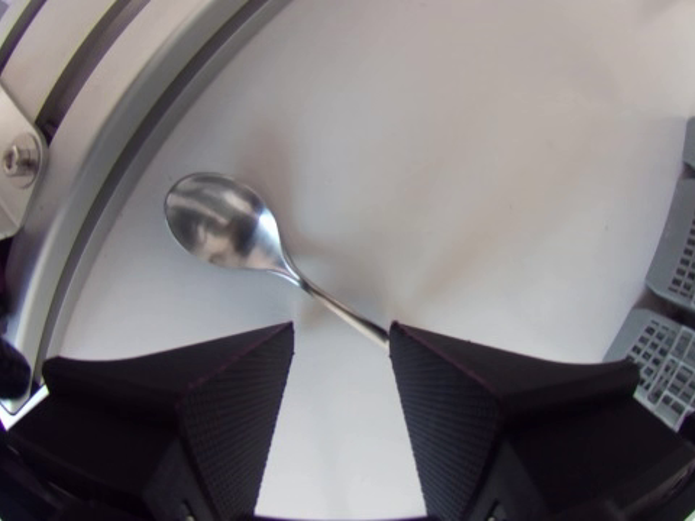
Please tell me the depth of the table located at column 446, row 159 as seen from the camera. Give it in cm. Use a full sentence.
From the lens, the table located at column 446, row 159 is about 11.2cm away.
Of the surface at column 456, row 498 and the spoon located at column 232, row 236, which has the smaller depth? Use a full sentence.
In this photo, of the surface at column 456, row 498 and the spoon located at column 232, row 236, the one closer to the camera is the surface at column 456, row 498.
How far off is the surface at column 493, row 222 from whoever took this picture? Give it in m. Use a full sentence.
The surface at column 493, row 222 is at a depth of 0.121m.
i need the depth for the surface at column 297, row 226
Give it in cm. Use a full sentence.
From the viewpoint of this photo, the surface at column 297, row 226 is 11.1cm away.
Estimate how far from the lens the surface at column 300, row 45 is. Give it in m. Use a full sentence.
Looking through the camera, the surface at column 300, row 45 is about 0.094m away.
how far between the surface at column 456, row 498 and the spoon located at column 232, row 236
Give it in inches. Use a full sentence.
A straight line from the surface at column 456, row 498 to the spoon located at column 232, row 236 would be 4.3in long.
